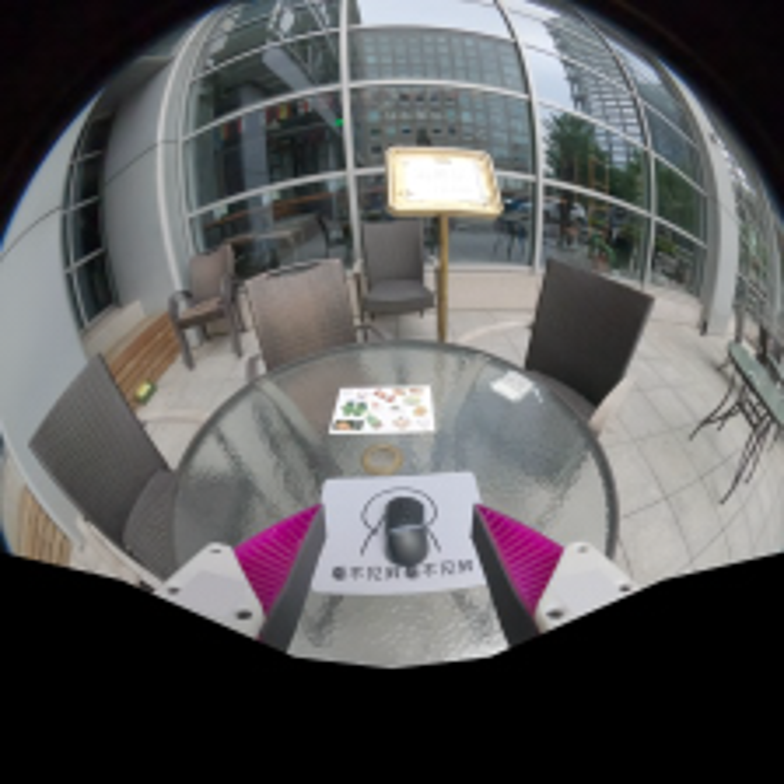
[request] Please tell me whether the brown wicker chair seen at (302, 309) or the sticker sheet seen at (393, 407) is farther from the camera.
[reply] brown wicker chair
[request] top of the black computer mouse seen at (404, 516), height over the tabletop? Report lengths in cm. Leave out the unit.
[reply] 4.8
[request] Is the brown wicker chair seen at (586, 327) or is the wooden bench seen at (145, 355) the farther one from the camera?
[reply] wooden bench
